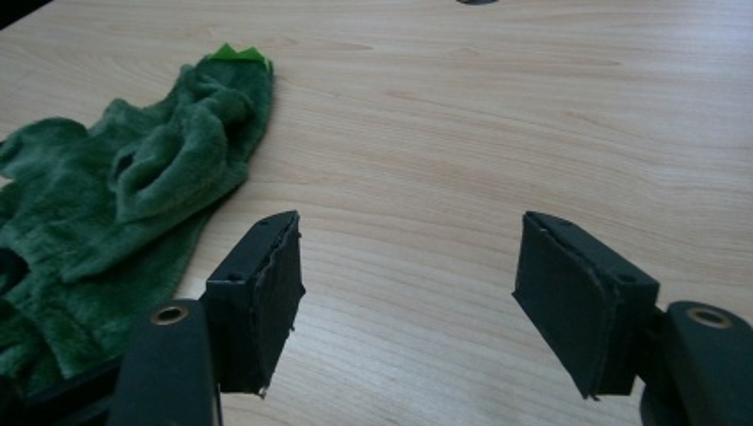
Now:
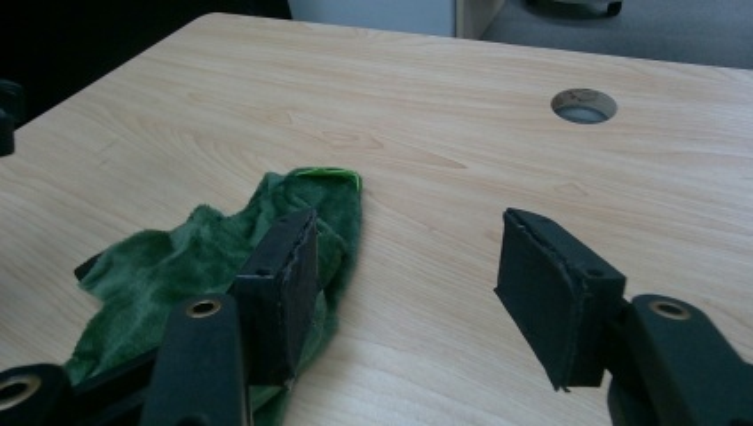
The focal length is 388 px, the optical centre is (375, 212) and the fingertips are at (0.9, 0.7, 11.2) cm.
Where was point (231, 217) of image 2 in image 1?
[148, 107]
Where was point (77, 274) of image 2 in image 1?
out of view
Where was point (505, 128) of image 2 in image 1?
[409, 16]
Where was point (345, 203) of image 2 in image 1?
[254, 78]
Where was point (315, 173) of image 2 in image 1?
[225, 55]
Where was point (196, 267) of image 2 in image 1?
[110, 144]
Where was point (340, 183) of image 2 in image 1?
[249, 63]
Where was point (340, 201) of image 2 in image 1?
[249, 77]
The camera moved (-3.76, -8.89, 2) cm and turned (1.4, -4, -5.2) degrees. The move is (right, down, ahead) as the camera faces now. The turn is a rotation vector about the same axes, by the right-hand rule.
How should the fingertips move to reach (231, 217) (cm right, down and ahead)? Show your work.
Same point in image 1: (148, 107)
Lens distortion: small
Corrected for the turn = (148, 107) rotated by (-1.4, 4, 5.2) degrees = (194, 103)
Disparity in y = 103 - 217 = -114 px
Pixels from centre = 103 - 212 = -109 px
Depth = (focal length * move down - pixels from centre * move ahead) / disparity = (388 * (-8.89) - (-109) * 2) / (-114) = (-3449.32 - (-218)) / (-114) = -3231.32 / (-114) = 28.3 cm
Right of the camera = (x - centre x) * depth / focal length = (231 - 375) * 28.3 / 388 = -10.5 cm
Down from the camera = (y - centre y) * depth / focal length = (217 - 212) * 28.3 / 388 = 0.4 cm
From the fingertips = (right, down, depth) - fingertips = (-10.5, 0.4, 28.3) - (0.9, 0.7, 11.2) = (-11.4, -0.3, 17.1) cm
If I closed now, would that point be between the fingertips? no
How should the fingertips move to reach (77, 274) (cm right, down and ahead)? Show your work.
Same point in image 1: out of view, so can't triangulate
Estimated depth ≈ 24.0 cm
Right of the camera ≈ -18.7 cm
Down from the camera ≈ 3.9 cm
From the fingertips = (right, down, depth) - fingertips = (-18.7, 3.9, 24.0) - (0.9, 0.7, 11.2) = (-19.6, 3.2, 12.8) cm
If I closed now, would that point be between the fingertips? no
